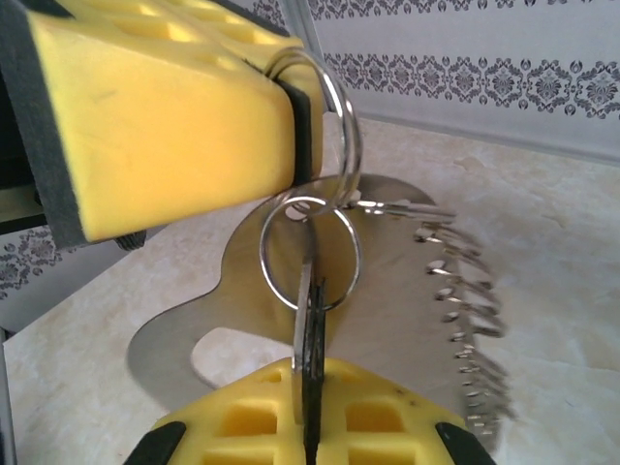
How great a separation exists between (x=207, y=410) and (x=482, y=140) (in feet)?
2.06

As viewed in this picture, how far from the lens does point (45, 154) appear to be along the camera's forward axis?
0.222ft

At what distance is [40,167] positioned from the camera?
0.07 m

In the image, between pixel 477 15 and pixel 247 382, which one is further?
pixel 477 15

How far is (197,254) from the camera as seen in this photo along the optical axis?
1.921 feet

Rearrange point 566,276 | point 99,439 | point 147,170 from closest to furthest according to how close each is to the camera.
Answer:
point 147,170 → point 566,276 → point 99,439

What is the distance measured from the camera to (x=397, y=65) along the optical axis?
65.1cm

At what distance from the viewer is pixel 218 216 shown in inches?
25.28

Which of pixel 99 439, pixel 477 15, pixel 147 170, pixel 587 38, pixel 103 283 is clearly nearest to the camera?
pixel 147 170

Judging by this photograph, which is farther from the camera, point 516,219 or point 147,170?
point 516,219

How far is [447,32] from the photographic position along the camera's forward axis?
0.55 meters

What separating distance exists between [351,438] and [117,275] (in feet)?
2.08

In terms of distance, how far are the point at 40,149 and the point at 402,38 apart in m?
0.65

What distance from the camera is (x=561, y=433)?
279 mm

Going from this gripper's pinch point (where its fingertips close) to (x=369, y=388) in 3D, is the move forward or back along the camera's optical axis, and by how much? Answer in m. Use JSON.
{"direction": "back", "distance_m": 0.018}

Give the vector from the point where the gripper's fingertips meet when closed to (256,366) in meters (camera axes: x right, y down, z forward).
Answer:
(-0.058, 0.103, 0.311)

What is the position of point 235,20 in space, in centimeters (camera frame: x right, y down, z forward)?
(-1.6, -4.7, 8.3)

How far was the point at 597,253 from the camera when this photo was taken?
1.234ft

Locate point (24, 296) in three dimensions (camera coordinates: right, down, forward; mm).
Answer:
(-463, 98, 611)

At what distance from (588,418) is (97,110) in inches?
14.30

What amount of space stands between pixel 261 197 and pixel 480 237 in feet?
1.40

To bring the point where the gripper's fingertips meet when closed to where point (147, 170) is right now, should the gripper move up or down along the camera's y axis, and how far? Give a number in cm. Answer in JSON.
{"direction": "up", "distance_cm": 4.5}

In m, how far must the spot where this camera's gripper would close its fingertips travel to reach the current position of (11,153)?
0.10

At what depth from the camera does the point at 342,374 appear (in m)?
0.08

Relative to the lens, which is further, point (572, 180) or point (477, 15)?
point (477, 15)

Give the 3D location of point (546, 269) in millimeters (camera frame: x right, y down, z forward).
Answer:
(239, 34, 381)

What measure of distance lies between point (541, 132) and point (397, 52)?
26.1 centimetres
